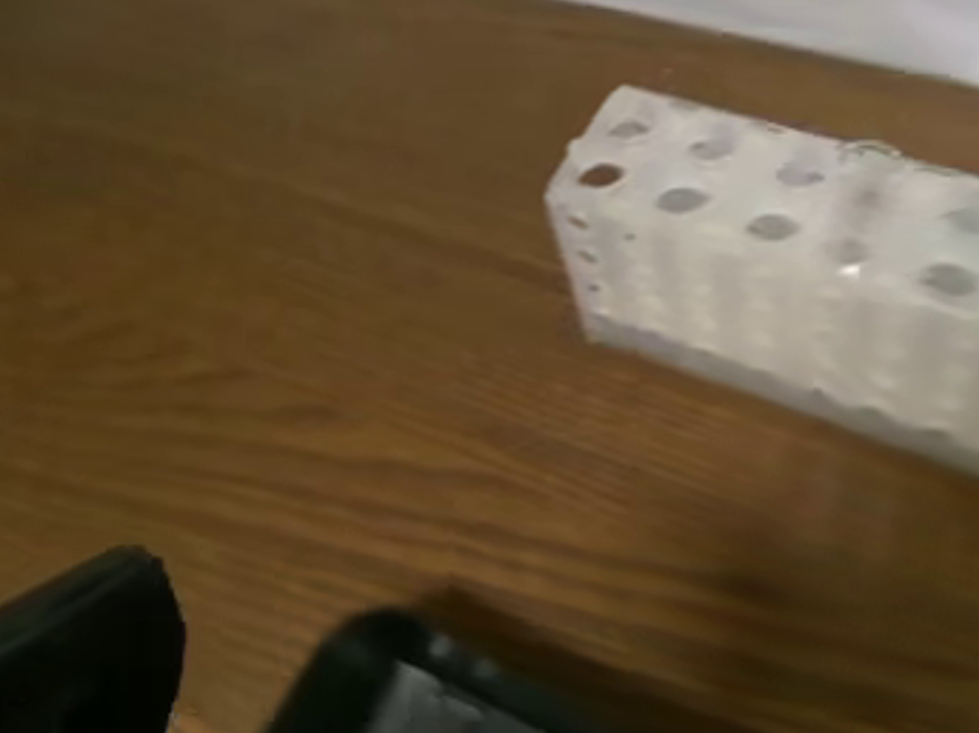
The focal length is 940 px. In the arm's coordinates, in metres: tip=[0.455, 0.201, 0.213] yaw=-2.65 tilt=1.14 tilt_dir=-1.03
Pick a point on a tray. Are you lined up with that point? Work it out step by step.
Tray: pixel (432, 714)
Spot straight below the gripper: below the image
Gap right in the image ≈ -0.089 m
Gap up in the image ≈ 0.043 m
Image right, in the arm's axes = (cos(yaw), sin(yaw)) = (cos(-2.65), sin(-2.65)) = (-0.882, -0.472)
Image up, in the arm's axes = (-sin(yaw), cos(yaw)) = (0.472, -0.882)
Move = gap right × image right + gap up × image up = -0.089 × (-0.882, -0.472) + 0.043 × (0.472, -0.882) = (0.099, 0.004) m
New position = tip + move = (0.455, 0.201) + (0.099, 0.004) = (0.554, 0.205) m
Length of the move = √(0.099² + 0.004²) = 0.099 m
Lined up (within 0.02 m)? 0.099 ≥ 0.02, so no
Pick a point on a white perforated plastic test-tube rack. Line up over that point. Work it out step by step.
White perforated plastic test-tube rack: pixel (840, 278)
Spot straight below the gripper: below the image
Gap right in the image ≈ 0.049 m
Gap up in the image ≈ 0.152 m
Image right, in the arm's axes = (cos(yaw), sin(yaw)) = (cos(-2.65), sin(-2.65)) = (-0.882, -0.472)
Image up, in the arm's axes = (-sin(yaw), cos(yaw)) = (0.472, -0.882)
Move = gap right × image right + gap up × image up = 0.049 × (-0.882, -0.472) + 0.152 × (0.472, -0.882) = (0.029, -0.157) m
New position = tip + move = (0.455, 0.201) + (0.029, -0.157) = (0.484, 0.044) m
Length of the move = √(0.029² + (-0.157)²) = 0.160 m
Lined up to begin with (within 0.02 m)? 0.160 ≥ 0.02, so no
